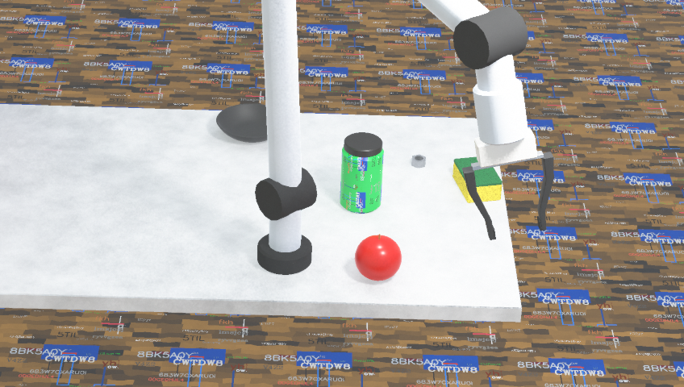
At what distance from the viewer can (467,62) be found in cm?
257.9

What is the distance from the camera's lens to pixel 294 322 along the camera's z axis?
442.5 centimetres

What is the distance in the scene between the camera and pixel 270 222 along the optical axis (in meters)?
3.129

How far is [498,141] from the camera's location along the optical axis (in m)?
2.607

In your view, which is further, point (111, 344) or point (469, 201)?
point (111, 344)

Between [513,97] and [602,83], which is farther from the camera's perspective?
[602,83]

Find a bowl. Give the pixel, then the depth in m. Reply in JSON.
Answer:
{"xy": [244, 122], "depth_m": 3.589}

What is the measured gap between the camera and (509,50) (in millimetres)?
2569

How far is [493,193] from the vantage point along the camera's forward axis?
3.369m

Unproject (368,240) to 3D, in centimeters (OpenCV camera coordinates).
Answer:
(4.4, 7.9, 311.5)

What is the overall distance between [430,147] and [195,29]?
235.3 centimetres

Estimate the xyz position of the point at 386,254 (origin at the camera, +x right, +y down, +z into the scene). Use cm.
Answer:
(7.5, 10.1, 309.6)

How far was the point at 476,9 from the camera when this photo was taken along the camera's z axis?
8.470 feet

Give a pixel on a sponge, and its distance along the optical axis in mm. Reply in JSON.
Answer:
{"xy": [483, 178], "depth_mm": 3369}

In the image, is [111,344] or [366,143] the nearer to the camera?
[366,143]

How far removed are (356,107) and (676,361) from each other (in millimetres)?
1417

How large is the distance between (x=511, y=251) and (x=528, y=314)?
1279 mm

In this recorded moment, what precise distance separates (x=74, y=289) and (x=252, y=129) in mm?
626

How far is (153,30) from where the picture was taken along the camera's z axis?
5.757 meters
